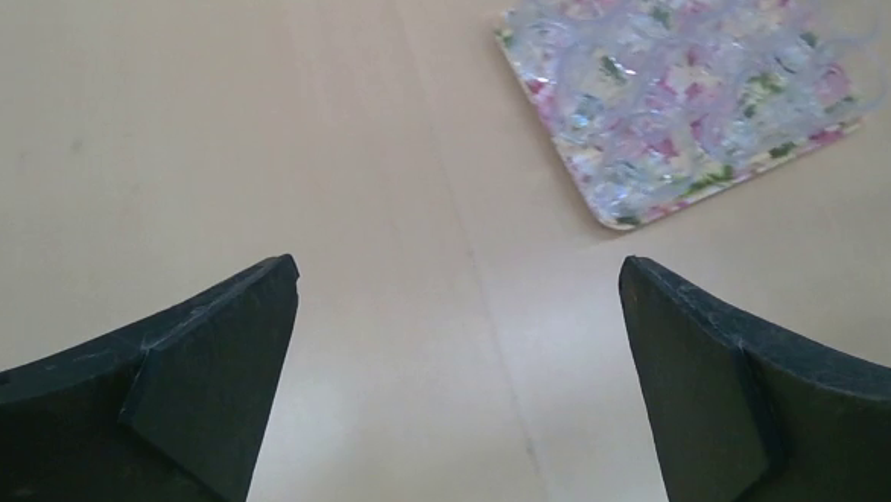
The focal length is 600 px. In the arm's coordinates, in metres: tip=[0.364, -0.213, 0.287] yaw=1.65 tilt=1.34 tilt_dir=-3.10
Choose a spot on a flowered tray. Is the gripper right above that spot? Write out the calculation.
Flowered tray: pixel (580, 157)
Spot straight below the gripper: (410, 403)
Error right in the image ≈ 0.126 m
Error up in the image ≈ 0.189 m
Image right, in the arm's axes = (cos(yaw), sin(yaw)) = (cos(1.65), sin(1.65)) = (-0.079, 0.997)
Image up, in the arm's axes = (-sin(yaw), cos(yaw)) = (-0.997, -0.079)
Move = error right × image right + error up × image up = 0.126 × (-0.079, 0.997) + 0.189 × (-0.997, -0.079) = (-0.198, 0.111) m
Target = tip + move = (0.364, -0.213) + (-0.198, 0.111) = (0.166, -0.102) m
Length of the move = √((-0.198)² + 0.111²) = 0.227 m
Lined up (within 0.02 m)? 0.227 ≥ 0.02, so no
